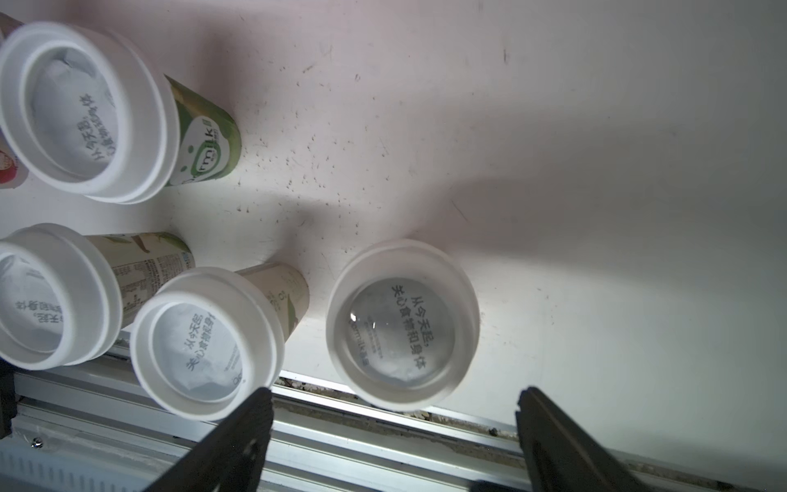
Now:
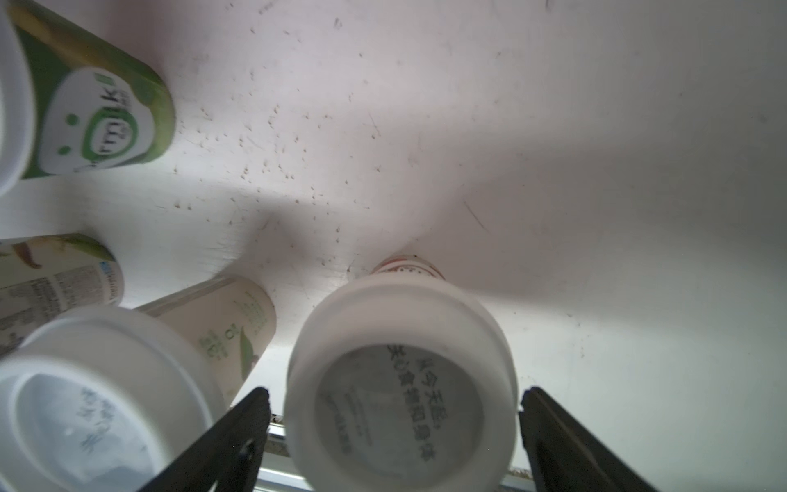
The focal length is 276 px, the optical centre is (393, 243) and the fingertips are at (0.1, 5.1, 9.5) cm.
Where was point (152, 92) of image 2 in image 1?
[229, 129]
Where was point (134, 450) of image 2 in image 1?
[220, 370]
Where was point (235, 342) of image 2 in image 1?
[285, 303]
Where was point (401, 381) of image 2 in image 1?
[402, 314]
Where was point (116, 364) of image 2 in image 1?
[222, 299]
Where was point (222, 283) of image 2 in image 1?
[272, 265]
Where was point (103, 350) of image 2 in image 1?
[213, 290]
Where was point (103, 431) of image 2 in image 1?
[199, 357]
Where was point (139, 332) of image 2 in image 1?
[233, 282]
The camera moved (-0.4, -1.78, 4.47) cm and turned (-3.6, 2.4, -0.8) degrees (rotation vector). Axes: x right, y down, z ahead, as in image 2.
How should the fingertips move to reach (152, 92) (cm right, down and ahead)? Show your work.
Same point in image 1: (229, 129)
Lens distortion: small
Corrected for the turn = (229, 129) rotated by (3.6, -2.4, 0.8) degrees = (210, 102)
Disparity in x = 210 − 152 = 58 px
Pixels from centre = 210 − 393 = -183 px
Depth = (focal length × move right − pixels from centre × move ahead) ÷ disparity = (276 × (-0.4) − (-183) × 4.47) ÷ 58 = (-110.4 − (-818.01)) ÷ 58 = 707.61 ÷ 58 = 12.2 cm
Right of the camera ≈ -10.7 cm
Down from the camera ≈ -6.2 cm
From the fingertips = (right, down, depth) − fingertips = (-10.7, -6.2, 12.2) − (0.1, 5.1, 9.5) = (-10.8, -11.3, 2.7) cm
If I closed now, would that point be between the fingertips? no
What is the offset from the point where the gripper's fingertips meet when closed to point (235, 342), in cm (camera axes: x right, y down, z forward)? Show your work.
Same point in image 1: (285, 303)
Lens distortion: small
Corrected for the turn = (285, 303) rotated by (3.6, -2.4, 0.8) degrees = (272, 284)
Disparity in y = 284 − 342 = -58 px
Pixels from centre = 284 − 243 = 41 px
Depth = (focal length × move down − pixels from centre × move ahead) ÷ disparity = (276 × (-1.78) − 41 × 4.47) ÷ (-58) = (-491.28 − 183.27) ÷ (-58) = -674.55 ÷ (-58) = 11.6 cm
Right of the camera ≈ -6.6 cm
Down from the camera ≈ 3.9 cm
From the fingertips = (right, down, depth) − fingertips = (-6.6, 3.9, 11.6) − (0.1, 5.1, 9.5) = (-6.7, -1.2, 2.1) cm
If I closed now, would that point be between the fingertips? no
